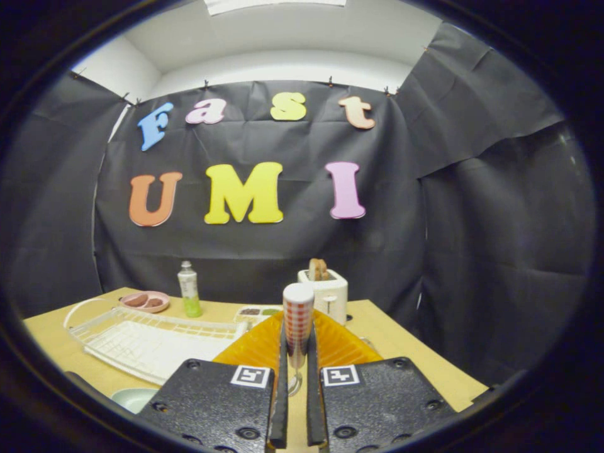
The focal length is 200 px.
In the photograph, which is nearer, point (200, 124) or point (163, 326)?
point (163, 326)

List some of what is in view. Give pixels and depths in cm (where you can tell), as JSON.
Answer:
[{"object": "white dish rack", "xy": [155, 340], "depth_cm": 32.0}, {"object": "spoon", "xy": [298, 318], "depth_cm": 8.2}, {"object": "pink dish", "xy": [145, 301], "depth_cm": 54.6}, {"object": "toaster", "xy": [324, 292], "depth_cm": 50.4}, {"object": "orange basket", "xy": [340, 346]}, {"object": "wooden table", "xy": [394, 340], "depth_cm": 40.8}]

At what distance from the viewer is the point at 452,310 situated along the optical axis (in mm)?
589

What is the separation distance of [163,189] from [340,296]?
922 millimetres

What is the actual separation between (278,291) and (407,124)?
1242 mm

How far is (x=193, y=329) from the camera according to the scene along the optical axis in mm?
436

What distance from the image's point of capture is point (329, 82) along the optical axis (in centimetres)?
95.2

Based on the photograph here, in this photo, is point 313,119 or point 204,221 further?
point 313,119

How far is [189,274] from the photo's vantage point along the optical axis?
56.3 centimetres

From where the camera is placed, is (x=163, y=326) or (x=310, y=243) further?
(x=310, y=243)

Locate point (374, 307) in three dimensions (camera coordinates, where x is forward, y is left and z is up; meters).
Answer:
(0.658, -0.267, -0.339)

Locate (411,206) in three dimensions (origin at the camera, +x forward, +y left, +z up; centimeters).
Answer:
(89.9, -54.5, 12.0)

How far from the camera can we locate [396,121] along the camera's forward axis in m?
0.946

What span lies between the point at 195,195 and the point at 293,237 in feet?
1.624

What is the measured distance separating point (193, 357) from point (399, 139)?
4.392 ft

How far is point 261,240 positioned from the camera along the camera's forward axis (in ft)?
2.743

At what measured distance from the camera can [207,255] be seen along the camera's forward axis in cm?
80.0

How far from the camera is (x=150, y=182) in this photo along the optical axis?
78.2cm
